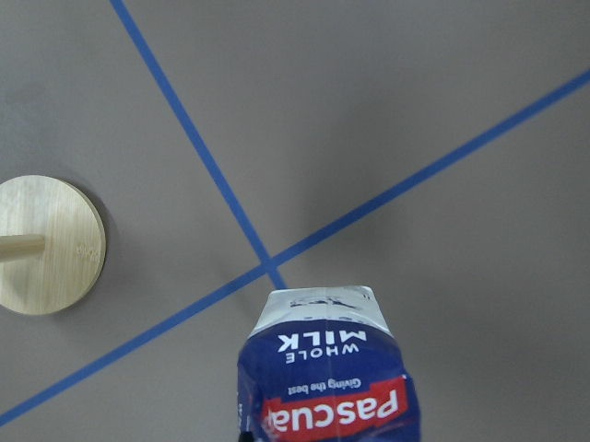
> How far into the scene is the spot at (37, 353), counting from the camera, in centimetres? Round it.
42cm
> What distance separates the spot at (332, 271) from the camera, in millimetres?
397mm
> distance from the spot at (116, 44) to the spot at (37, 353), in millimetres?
309mm
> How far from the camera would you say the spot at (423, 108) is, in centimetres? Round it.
39cm
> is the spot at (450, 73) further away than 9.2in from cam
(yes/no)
yes
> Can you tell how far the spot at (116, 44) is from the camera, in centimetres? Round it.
41cm
